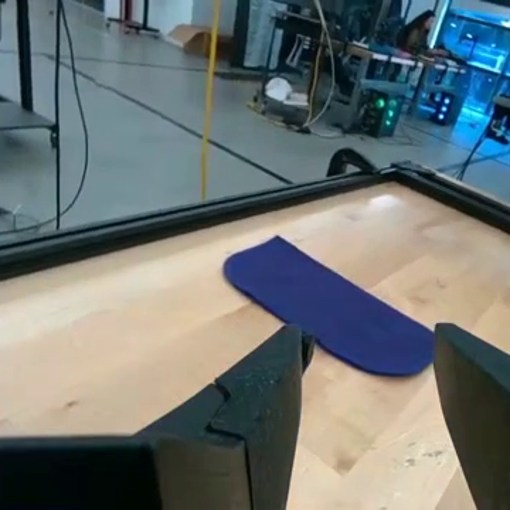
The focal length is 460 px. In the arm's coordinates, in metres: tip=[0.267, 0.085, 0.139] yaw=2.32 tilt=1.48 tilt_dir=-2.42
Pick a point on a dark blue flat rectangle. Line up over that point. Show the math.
Dark blue flat rectangle: pixel (327, 305)
Going straight down, the gripper lands: below the picture
Error right in the picture ≈ 0.030 m
Error up in the picture ≈ 0.240 m
Picture right, in the arm's axes = (cos(yaw), sin(yaw)) = (cos(2.32), sin(2.32)) = (-0.681, 0.732)
Picture up, in the arm's axes = (-sin(yaw), cos(yaw)) = (-0.732, -0.681)
Move = error right × picture right + error up × picture up = 0.030 × (-0.681, 0.732) + 0.240 × (-0.732, -0.681) = (-0.196, -0.141) m
New position = tip + move = (0.267, 0.085) + (-0.196, -0.141) = (0.071, -0.056) m
Distance to move = √((-0.196)² + (-0.141)²) = 0.241 m
Lined up before moving (within 0.02 m)? 0.241 ≥ 0.02, so no
